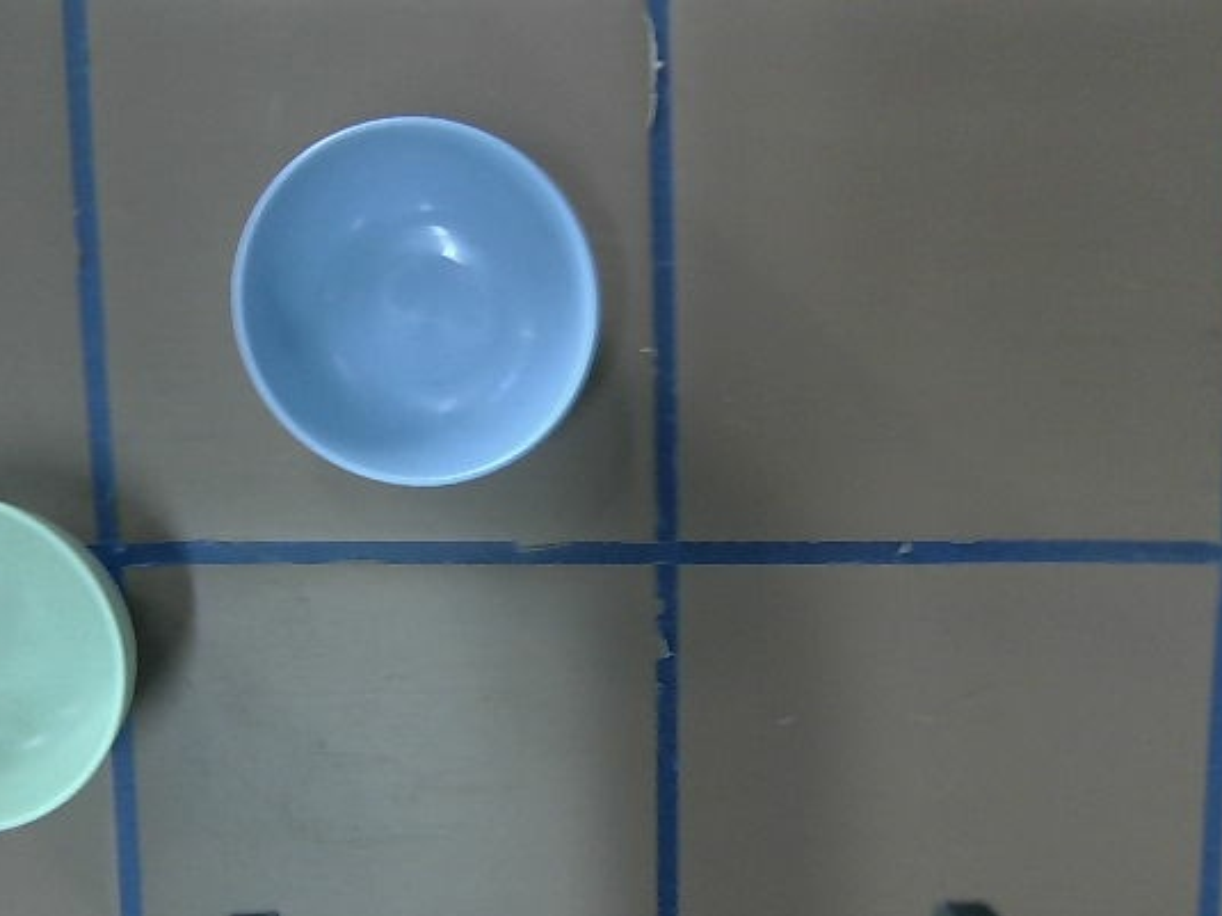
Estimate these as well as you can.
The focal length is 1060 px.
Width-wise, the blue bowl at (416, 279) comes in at five inches.
